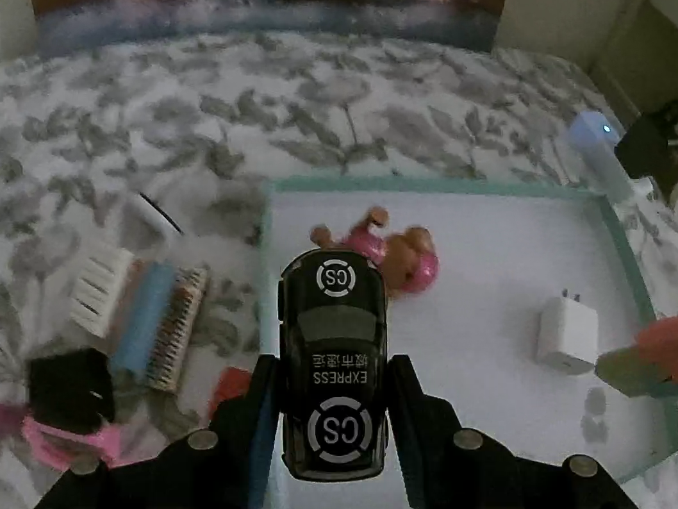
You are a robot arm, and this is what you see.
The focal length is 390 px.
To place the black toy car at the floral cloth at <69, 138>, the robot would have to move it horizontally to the left in the image.
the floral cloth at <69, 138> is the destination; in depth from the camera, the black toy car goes farther
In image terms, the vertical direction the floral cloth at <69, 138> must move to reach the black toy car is down.
